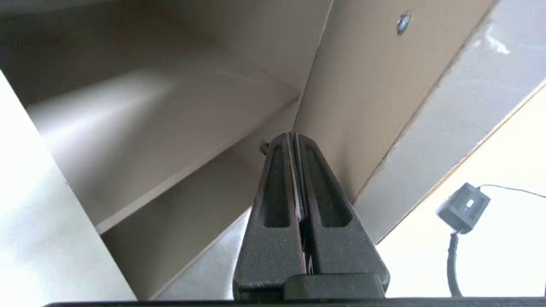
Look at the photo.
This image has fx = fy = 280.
the spot at 75,22 or the inner shelf at pixel 145,153 farther away: The spot at 75,22
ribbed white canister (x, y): No ribbed white canister in this image
the spot at 83,76 distance from lens: 0.428 m
